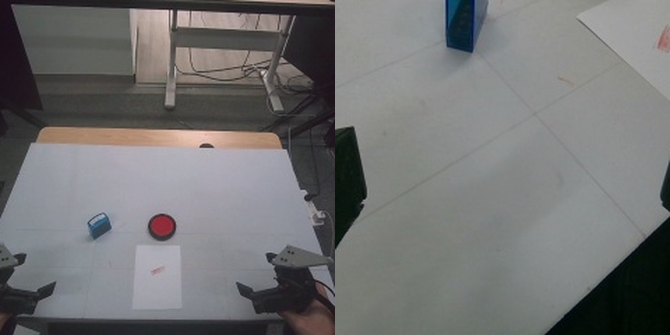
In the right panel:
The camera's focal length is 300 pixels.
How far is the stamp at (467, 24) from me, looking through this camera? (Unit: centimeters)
Close to 21.1 centimeters.
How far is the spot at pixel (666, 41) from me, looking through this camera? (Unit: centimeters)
Close to 26.8 centimeters.
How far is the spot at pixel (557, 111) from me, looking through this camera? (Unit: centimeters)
Close to 21.9 centimeters.
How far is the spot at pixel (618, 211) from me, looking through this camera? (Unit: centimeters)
Close to 19.2 centimeters.
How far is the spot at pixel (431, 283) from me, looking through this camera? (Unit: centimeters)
Close to 15.8 centimeters.
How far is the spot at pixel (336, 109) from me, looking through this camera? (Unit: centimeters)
Close to 19.4 centimeters.
